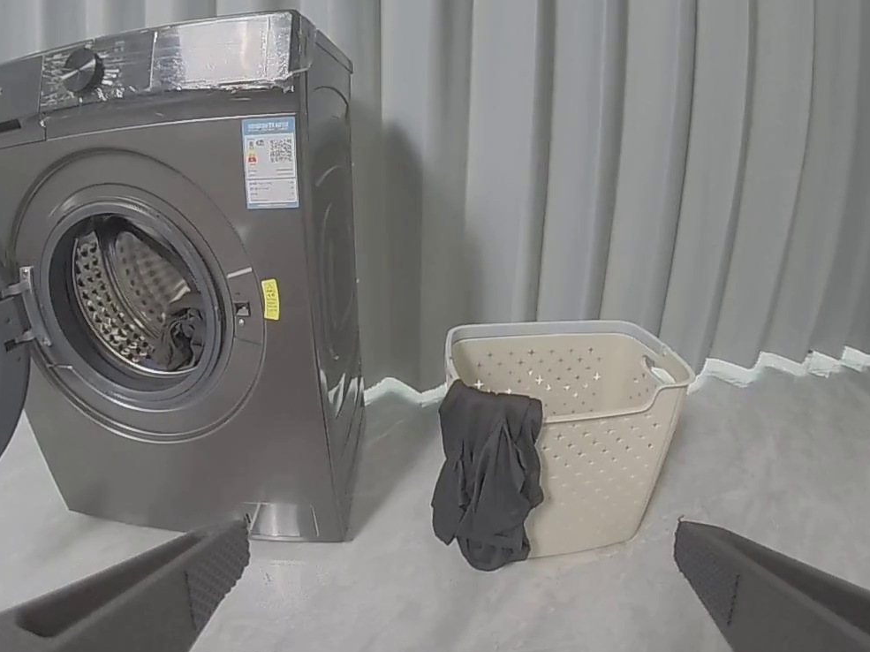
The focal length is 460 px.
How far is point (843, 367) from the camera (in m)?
1.39
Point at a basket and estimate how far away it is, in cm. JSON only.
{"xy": [606, 383], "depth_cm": 90.6}
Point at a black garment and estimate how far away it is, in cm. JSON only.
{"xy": [488, 492], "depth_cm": 59.2}
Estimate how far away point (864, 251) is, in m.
1.24
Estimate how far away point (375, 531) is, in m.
0.81
